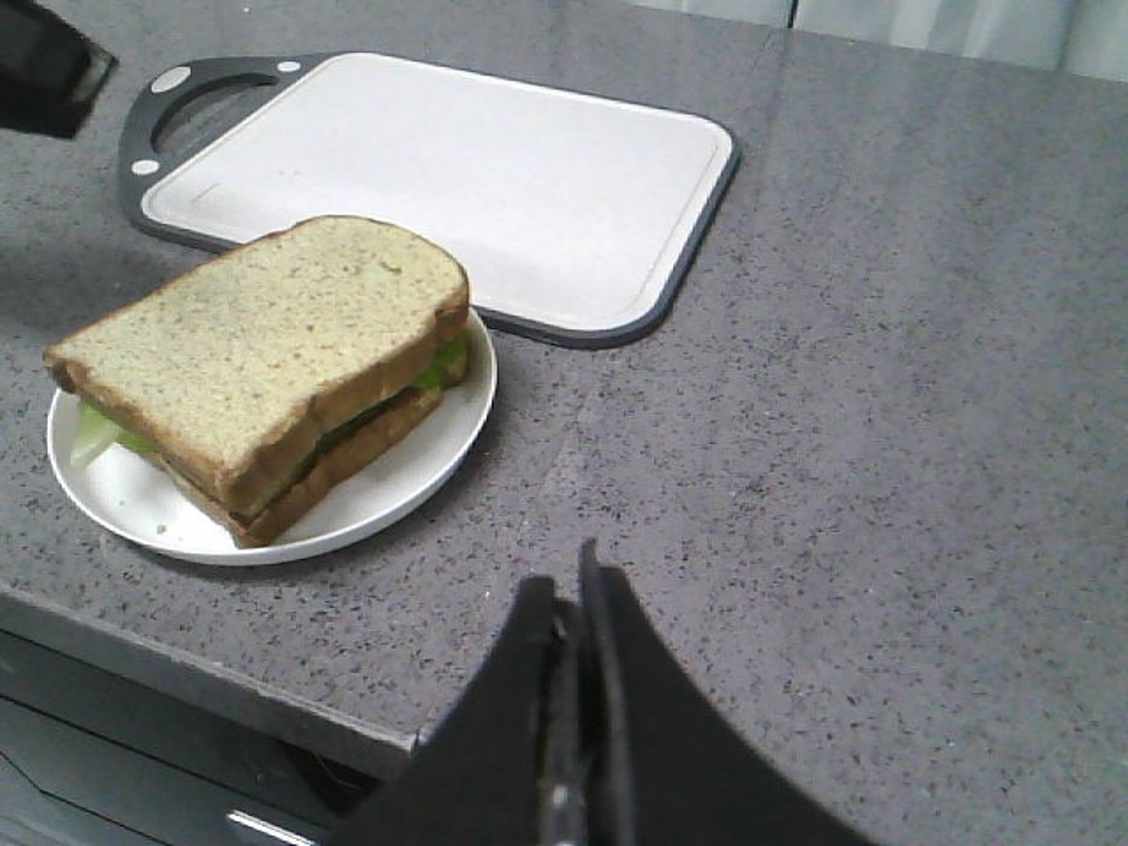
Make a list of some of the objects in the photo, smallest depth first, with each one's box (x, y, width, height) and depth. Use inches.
- sandwich: [44, 217, 425, 329]; 12.3 in
- white plate: [48, 312, 449, 254]; 13.9 in
- white cutting board: [120, 53, 615, 292]; 19.5 in

